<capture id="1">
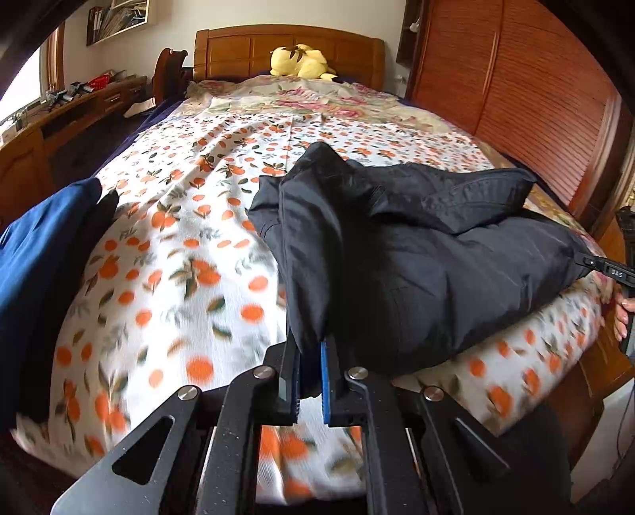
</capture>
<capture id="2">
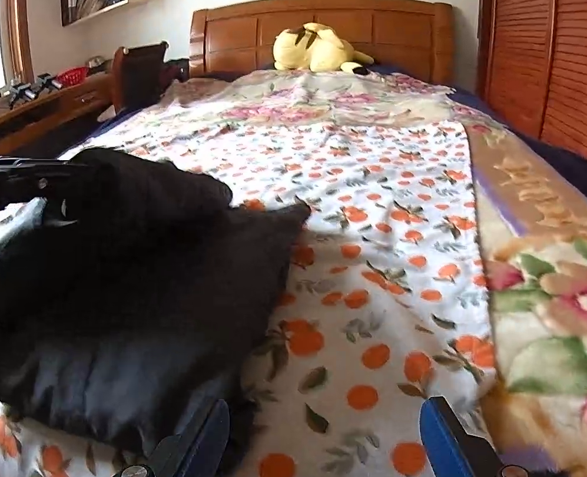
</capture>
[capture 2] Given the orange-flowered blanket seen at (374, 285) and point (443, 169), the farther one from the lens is point (443, 169).
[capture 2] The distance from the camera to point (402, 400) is 0.197m.
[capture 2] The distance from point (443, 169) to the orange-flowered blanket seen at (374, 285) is 0.373m.
